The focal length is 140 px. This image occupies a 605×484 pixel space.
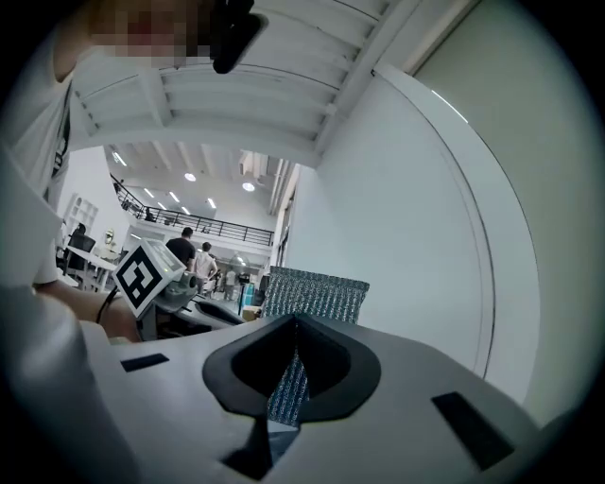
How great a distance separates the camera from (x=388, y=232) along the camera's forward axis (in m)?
0.485

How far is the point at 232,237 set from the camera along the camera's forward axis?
193.67 inches

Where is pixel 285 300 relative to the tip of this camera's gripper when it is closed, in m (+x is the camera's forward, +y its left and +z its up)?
(0.011, 0.008, 0.002)

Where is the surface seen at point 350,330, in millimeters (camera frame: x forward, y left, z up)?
(72, -28, -51)

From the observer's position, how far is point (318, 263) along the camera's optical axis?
1.051m

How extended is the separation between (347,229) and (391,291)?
42.7 cm

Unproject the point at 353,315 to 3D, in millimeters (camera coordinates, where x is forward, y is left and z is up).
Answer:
(113, -44, -65)

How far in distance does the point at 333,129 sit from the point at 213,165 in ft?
14.616

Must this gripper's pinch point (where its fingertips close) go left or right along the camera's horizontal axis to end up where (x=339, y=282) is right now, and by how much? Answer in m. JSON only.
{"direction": "right", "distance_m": 0.041}

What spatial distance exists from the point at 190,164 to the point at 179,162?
1.905ft

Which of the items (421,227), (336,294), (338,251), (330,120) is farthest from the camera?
(330,120)

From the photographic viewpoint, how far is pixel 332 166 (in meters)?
1.160

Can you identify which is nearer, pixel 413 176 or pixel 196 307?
pixel 196 307

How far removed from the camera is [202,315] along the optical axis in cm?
13.8

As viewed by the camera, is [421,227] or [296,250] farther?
[296,250]

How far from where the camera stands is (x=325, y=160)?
4.515 feet

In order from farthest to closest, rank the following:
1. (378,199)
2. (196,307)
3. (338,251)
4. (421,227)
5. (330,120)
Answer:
(330,120) > (338,251) > (378,199) > (421,227) > (196,307)

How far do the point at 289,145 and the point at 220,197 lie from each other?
175.09 inches

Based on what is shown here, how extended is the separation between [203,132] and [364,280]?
1923 millimetres

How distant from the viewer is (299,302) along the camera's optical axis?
116mm

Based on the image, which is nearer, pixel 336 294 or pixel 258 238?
pixel 336 294

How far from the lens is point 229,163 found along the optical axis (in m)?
3.883

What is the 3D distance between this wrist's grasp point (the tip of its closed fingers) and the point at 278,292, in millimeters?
20

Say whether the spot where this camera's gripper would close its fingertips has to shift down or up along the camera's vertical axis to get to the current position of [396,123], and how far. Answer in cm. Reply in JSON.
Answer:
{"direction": "up", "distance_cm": 59.9}

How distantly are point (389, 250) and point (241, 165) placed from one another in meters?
4.477

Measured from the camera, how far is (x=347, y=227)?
77.3cm

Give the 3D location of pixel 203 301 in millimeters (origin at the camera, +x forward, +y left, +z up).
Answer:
(179, 146, -89)
